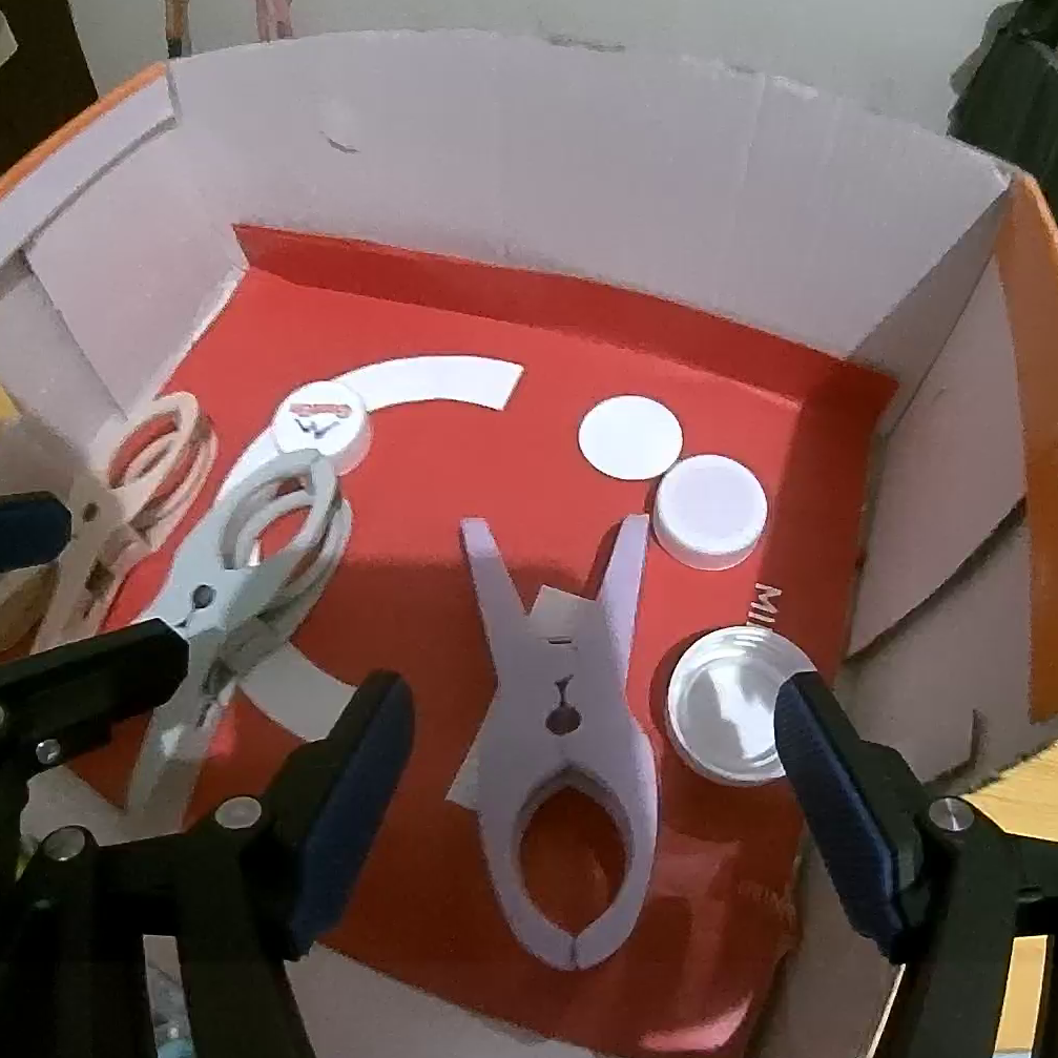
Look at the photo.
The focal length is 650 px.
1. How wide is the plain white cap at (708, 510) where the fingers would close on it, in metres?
Around 0.032 metres, I'd say.
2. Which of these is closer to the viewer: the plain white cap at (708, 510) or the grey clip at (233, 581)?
The grey clip is nearer the lens.
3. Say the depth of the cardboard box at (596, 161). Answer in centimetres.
16.1 centimetres from the camera.
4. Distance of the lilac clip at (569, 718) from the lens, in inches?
Roughly 5.3 inches.
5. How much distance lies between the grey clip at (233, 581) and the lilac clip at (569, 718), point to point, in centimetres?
Just about 9.1 centimetres.
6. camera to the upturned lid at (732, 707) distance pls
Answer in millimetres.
Close to 149 millimetres.
